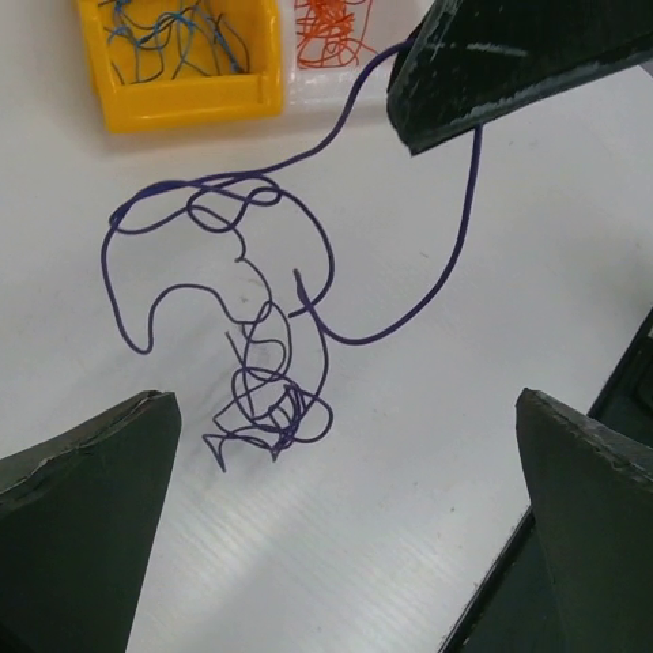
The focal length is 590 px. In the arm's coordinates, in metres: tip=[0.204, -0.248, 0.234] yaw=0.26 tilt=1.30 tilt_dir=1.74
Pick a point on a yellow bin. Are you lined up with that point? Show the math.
Yellow bin: at (174, 102)
Spot straight below the gripper: (238, 509)
Offset right in the image: about -0.066 m
Offset up in the image: about 0.248 m
Image right, in the arm's axes = (cos(yaw), sin(yaw)) = (cos(0.26), sin(0.26)) = (0.966, 0.257)
Image up, in the arm's axes = (-sin(yaw), cos(yaw)) = (-0.257, 0.966)
Move = offset right * image right + offset up * image up = -0.066 * (0.966, 0.257) + 0.248 * (-0.257, 0.966) = (-0.127, 0.223) m
Target = tip + move = (0.204, -0.248) + (-0.127, 0.223) = (0.077, -0.025) m
Distance to move = sqrt((-0.127)^2 + 0.223^2) = 0.257 m
Lined up (within 0.02 m)? 0.257 >= 0.02, so no
